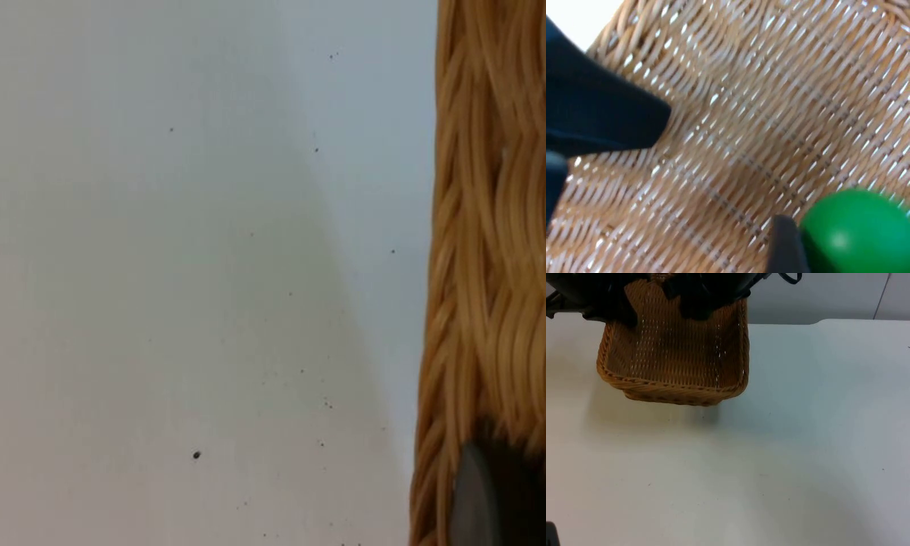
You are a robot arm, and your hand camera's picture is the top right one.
Between the point at (822, 133) and the point at (575, 73), which is nearer the lens?
the point at (575, 73)
The point at (606, 202) is how far from the point at (673, 136)? Spell it out.
five centimetres
Guess how far the point at (906, 51) is from the lens. Spell it out.
eighteen centimetres
Report the depth value at the point at (608, 118). Spell it out.
fourteen centimetres
Give me the depth of the point at (606, 202). Spell it out.
seventeen centimetres
Work out how far the point at (608, 140) is from the camera's viewpoint. Spell it out.
fourteen centimetres
Estimate the real-world distance between the point at (906, 51) and the point at (575, 73). Spell it out.
sixteen centimetres
Depth estimate for the point at (673, 136), please. Spell it out.
eighteen centimetres
